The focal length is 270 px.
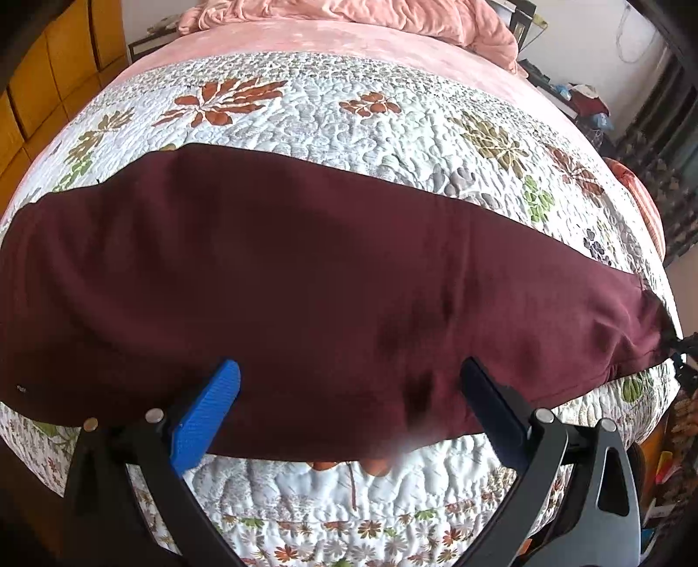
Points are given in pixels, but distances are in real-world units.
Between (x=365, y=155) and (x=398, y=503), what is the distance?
271 millimetres

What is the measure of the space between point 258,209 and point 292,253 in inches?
1.41

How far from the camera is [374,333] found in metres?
0.151

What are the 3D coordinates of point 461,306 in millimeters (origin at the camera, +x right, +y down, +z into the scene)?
(74, 13, 168)

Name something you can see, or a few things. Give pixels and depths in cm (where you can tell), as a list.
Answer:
- pants (306,284): 15.0 cm
- cabinet (57,66)
- quilt (393,127): 25.9 cm

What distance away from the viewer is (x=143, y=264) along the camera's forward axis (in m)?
0.124

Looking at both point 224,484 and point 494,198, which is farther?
point 494,198

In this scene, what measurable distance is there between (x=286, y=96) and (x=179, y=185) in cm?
21.1

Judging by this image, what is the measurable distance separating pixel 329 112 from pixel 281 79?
130 millimetres

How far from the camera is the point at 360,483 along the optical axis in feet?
0.391

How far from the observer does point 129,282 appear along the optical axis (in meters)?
0.118

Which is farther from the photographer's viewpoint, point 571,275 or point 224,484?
point 571,275

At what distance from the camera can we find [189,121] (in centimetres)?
22.3

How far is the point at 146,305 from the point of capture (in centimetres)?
11.9

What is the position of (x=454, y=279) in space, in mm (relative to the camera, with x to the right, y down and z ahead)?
(72, -5, 175)

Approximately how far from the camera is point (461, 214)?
0.635 ft

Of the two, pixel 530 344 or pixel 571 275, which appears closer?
pixel 530 344

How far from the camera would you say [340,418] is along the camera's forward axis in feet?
0.427
